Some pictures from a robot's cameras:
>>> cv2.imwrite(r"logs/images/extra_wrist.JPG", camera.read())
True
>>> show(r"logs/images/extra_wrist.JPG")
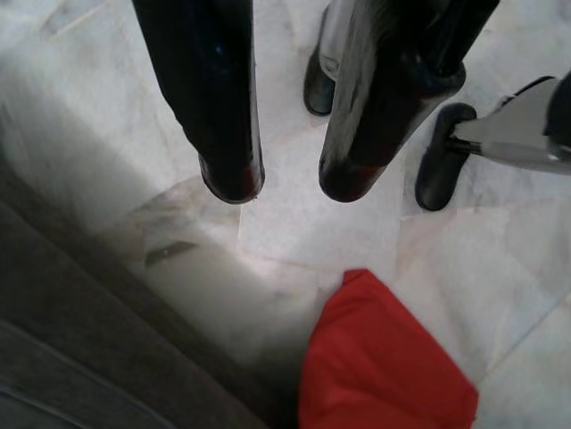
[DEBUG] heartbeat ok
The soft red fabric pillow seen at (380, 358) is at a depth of 20 in.
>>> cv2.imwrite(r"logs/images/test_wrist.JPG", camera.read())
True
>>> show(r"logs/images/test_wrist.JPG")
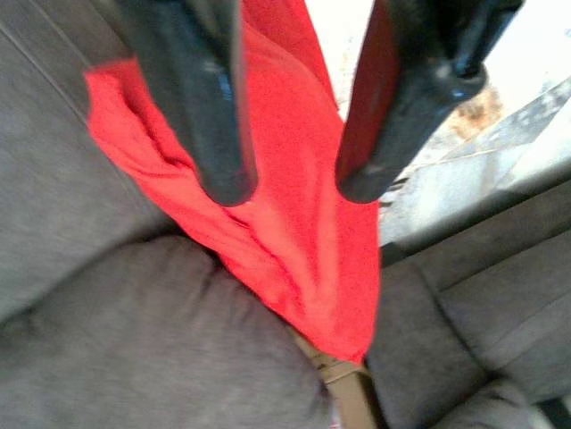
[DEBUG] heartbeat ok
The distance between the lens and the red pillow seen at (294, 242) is 9 in.
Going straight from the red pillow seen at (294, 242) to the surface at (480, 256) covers 32 in.
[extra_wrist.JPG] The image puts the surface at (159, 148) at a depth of 25 in.
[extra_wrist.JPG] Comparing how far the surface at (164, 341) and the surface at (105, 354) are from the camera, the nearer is the surface at (105, 354).
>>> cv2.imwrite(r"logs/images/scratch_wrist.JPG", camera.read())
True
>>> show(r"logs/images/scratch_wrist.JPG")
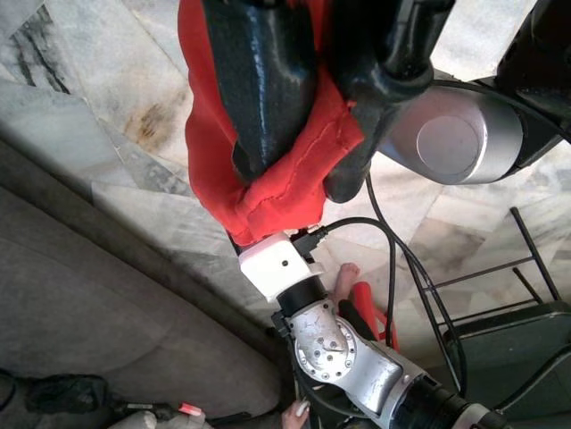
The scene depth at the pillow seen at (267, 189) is 3 in.
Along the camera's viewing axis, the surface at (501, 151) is 12 in out.
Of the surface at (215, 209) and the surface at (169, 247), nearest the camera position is the surface at (215, 209).
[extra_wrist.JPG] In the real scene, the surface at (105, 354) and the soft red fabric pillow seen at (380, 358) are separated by 15 in, point to point.
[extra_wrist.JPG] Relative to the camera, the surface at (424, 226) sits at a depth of 26 in.
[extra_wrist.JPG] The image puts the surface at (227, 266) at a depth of 26 in.
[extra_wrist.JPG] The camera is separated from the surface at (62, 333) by 12 in.
